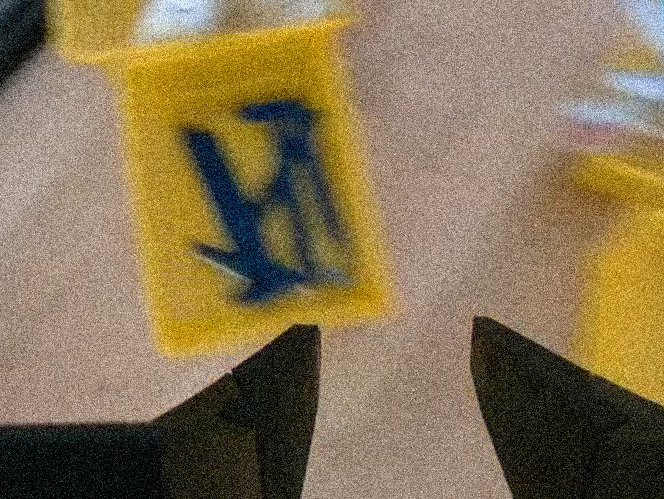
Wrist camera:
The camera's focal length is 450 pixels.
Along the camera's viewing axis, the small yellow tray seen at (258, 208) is 25.7 cm out.
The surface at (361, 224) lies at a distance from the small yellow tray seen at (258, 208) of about 7.0 cm.
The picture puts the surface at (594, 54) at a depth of 27.7 cm.
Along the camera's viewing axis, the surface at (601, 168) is 22.9 cm out.
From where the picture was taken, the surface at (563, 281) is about 25.9 cm away.
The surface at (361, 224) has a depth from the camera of 21.8 cm.
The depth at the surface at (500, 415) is 8.6 cm.
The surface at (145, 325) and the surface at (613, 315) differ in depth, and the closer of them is the surface at (613, 315).
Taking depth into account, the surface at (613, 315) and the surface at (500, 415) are 18.0 cm apart.
